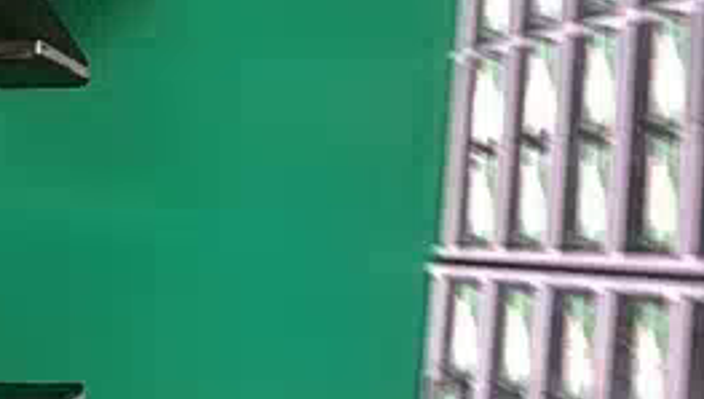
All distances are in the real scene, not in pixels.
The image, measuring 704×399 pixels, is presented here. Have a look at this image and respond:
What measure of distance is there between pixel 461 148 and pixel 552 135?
7.4 cm

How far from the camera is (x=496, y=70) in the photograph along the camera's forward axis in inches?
17.70

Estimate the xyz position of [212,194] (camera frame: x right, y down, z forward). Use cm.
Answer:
(-8.0, -0.3, 33.2)

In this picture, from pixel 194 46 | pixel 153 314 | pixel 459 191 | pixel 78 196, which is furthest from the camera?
pixel 459 191

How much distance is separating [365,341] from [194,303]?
13.9cm

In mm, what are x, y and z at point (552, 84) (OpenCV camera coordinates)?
(141, -81, 415)

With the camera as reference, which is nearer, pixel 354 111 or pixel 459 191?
pixel 354 111

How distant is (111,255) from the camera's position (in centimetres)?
28.9

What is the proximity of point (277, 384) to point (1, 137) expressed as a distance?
8.06 inches

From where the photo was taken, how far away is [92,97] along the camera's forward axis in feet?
0.94

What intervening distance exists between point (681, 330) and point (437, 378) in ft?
0.56

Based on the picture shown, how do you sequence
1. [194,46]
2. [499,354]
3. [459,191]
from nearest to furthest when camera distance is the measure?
[194,46] < [499,354] < [459,191]

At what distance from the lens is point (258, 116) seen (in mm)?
356

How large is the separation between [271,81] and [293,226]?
91 mm

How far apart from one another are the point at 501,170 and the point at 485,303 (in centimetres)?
10.0

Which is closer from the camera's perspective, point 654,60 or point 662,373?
point 662,373

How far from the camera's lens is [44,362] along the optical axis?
10.39 inches

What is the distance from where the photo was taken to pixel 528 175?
1.369 feet

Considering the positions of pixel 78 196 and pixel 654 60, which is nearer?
pixel 78 196

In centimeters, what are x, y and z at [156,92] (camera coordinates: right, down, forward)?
(-10.5, -5.7, 31.2)

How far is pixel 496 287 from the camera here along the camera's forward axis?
0.41 m

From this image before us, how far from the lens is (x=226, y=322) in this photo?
1.088 ft

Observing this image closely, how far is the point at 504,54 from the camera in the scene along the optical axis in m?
0.45
